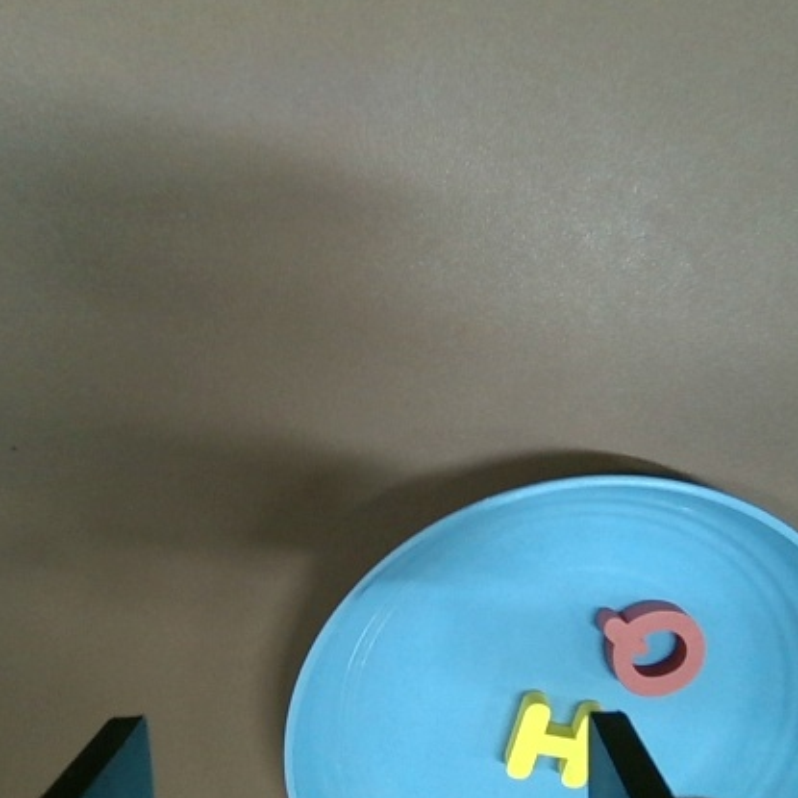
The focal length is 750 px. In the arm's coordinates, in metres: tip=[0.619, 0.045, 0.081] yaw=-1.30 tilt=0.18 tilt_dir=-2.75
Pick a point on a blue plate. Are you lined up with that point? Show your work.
Blue plate: pixel (416, 760)
Going straight down, the gripper lands at: (376, 587)
Gap right in the image ≈ 0.012 m
Gap up in the image ≈ -0.076 m
Image right, in the arm's axes = (cos(yaw), sin(yaw)) = (cos(-1.30), sin(-1.30)) = (0.267, -0.964)
Image up, in the arm's axes = (-sin(yaw), cos(yaw)) = (0.964, 0.267)
Move = gap right × image right + gap up × image up = 0.012 × (0.267, -0.964) + (-0.076) × (0.964, 0.267) = (-0.070, -0.032) m
Target = tip + move = (0.619, 0.045) + (-0.070, -0.032) = (0.549, 0.013) m
Distance to move = √((-0.070)² + (-0.032)²) = 0.077 m
Lined up (within 0.02 m)? 0.077 ≥ 0.02, so no
